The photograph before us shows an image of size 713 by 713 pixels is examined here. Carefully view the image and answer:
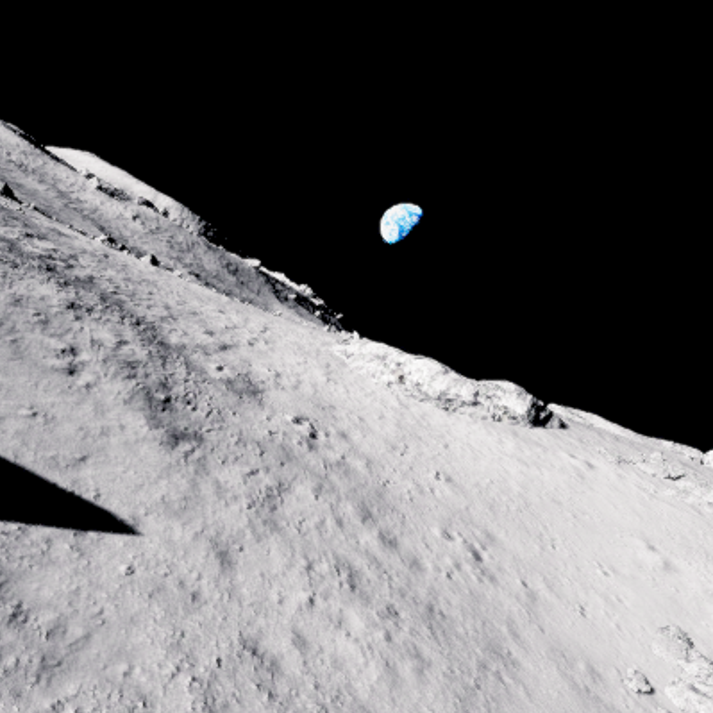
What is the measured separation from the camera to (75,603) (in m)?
9.77

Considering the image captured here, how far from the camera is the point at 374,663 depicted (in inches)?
444

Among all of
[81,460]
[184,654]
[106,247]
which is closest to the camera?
[184,654]

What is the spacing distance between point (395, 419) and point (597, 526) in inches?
423

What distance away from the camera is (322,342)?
142ft

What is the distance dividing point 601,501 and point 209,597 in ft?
62.5

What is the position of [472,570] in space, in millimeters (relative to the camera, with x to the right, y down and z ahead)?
(3428, 6190, 16246)

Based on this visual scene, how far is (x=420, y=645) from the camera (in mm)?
12341

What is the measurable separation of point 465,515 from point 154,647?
12.3m

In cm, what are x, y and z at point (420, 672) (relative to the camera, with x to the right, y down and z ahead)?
(136, 634, 1150)

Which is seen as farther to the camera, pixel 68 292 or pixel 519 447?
pixel 519 447

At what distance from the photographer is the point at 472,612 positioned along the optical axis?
14.3 meters

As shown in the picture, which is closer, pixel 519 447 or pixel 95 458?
pixel 95 458

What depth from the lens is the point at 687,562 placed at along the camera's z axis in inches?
806

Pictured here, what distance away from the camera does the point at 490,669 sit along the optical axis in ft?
40.7

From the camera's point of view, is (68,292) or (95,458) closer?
(95,458)

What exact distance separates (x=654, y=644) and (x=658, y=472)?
16.1 meters

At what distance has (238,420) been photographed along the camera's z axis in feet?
66.1

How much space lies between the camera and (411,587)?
14.4 meters

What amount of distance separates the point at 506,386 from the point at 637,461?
76.6ft

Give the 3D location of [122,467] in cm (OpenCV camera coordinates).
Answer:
(-525, 257, 1422)

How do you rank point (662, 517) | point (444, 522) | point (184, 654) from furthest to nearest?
point (662, 517) → point (444, 522) → point (184, 654)

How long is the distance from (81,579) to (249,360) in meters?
19.0
